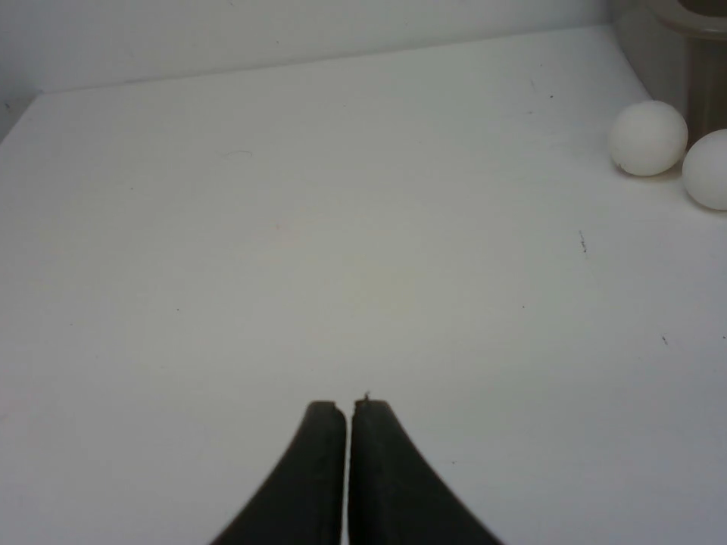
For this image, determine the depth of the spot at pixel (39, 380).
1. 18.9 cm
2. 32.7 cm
2
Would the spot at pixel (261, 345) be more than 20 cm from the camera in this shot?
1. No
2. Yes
2
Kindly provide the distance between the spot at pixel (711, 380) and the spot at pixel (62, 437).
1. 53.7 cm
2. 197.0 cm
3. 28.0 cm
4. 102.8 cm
3
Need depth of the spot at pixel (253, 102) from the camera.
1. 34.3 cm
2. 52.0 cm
2
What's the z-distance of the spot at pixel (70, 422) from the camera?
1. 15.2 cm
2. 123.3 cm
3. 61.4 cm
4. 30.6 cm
4
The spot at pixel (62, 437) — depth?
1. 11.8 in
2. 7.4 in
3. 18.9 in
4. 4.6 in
1
